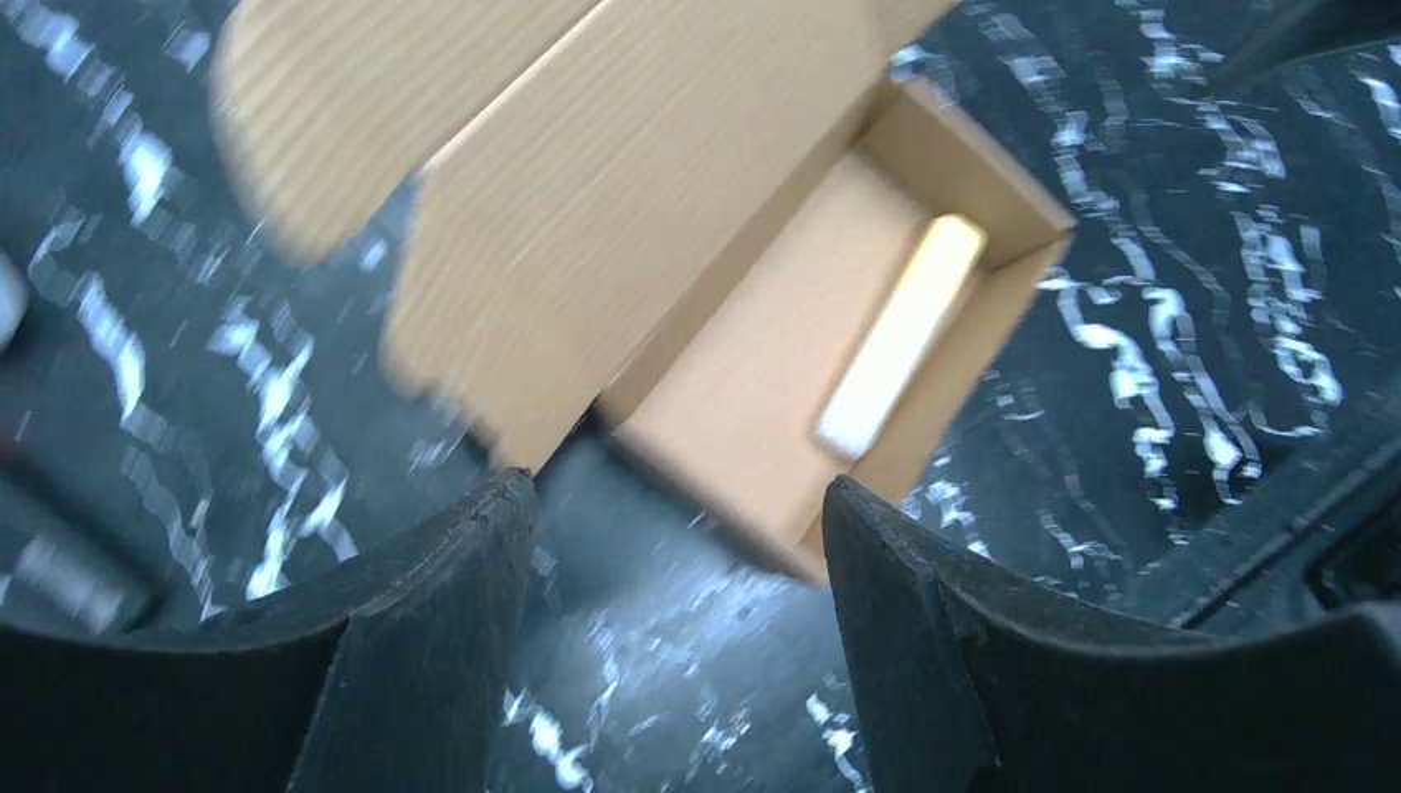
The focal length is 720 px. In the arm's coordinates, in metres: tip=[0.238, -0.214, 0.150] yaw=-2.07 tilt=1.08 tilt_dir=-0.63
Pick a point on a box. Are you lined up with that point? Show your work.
Box: at (673, 157)
Where the gripper would land if lowered straight down: (600, 512)
Error right in the picture ≈ 0.012 m
Error up in the picture ≈ 0.108 m
Picture right, in the arm's axes = (cos(yaw), sin(yaw)) = (cos(-2.07), sin(-2.07)) = (-0.479, -0.878)
Picture up, in the arm's axes = (-sin(yaw), cos(yaw)) = (0.878, -0.479)
Move = error right * picture right + error up * picture up = 0.012 * (-0.479, -0.878) + 0.108 * (0.878, -0.479) = (0.089, -0.062) m
Goal = tip + move = (0.238, -0.214) + (0.089, -0.062) = (0.327, -0.276) m
Length of the move = sqrt(0.089^2 + (-0.062)^2) = 0.108 m
Lined up (within 0.02 m)? 0.108 >= 0.02, so no
